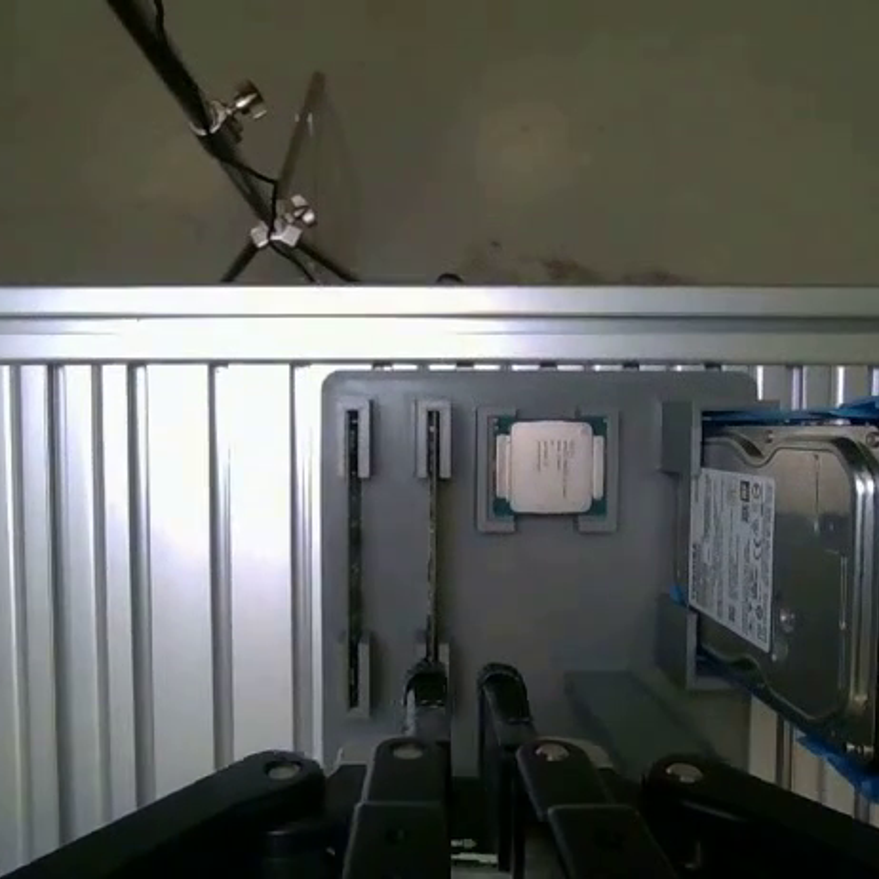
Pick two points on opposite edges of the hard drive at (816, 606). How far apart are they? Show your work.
True size ≈ 9.8 cm
Edges: (816, 425), (816, 735)
Size in pixels = 735 - 425 = 310 px
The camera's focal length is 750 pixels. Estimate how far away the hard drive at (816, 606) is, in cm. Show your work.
Depth = focal length × true size / size in pixels = 750 × 9.8 / 310 = 23.7 cm
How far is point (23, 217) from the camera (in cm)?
119.6
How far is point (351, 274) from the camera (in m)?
1.192
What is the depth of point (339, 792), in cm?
10.2
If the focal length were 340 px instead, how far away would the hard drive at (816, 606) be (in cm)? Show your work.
Depth = focal length × true size / size in pixels = 340 × 9.8 / 310 = 10.7 cm
